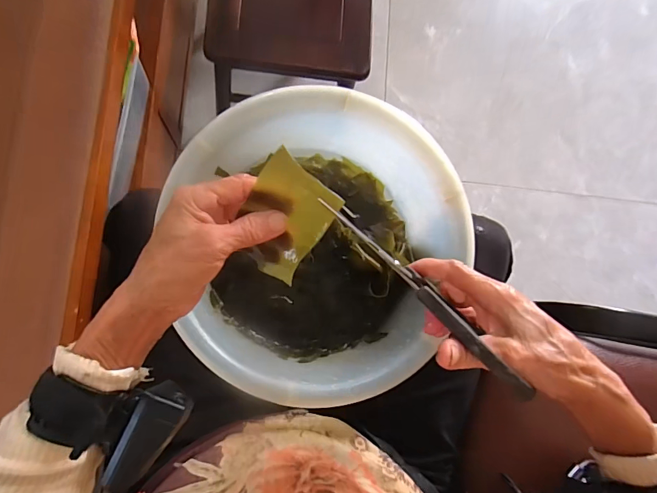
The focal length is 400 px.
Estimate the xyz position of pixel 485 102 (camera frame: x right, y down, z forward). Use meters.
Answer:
(0.387, -0.355, 1.017)

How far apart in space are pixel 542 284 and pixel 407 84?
590 millimetres

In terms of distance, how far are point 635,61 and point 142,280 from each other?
4.404 feet

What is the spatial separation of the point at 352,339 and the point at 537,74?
0.90m

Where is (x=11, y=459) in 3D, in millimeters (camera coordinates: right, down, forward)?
(-186, 125, 227)

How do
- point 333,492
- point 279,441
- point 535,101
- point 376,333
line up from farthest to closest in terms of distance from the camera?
point 535,101, point 376,333, point 279,441, point 333,492

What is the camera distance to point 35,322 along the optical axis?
13.90 inches

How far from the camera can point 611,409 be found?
27.0cm

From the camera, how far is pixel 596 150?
1039mm

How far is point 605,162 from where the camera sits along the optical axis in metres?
1.05

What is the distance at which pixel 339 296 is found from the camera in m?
0.50

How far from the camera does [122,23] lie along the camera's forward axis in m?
0.40

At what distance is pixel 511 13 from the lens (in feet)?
3.45

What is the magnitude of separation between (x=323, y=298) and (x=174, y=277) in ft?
0.89

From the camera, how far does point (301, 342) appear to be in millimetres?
495

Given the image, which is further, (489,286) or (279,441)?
(279,441)

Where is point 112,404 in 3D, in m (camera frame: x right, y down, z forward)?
(-0.144, 0.105, 0.260)

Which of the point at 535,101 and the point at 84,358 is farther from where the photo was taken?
the point at 535,101

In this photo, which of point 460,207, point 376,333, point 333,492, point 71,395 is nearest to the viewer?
point 71,395

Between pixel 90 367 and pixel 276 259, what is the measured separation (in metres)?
0.14

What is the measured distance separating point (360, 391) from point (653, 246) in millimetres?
1039

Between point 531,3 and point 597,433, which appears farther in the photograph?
point 531,3

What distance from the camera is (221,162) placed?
1.439 feet
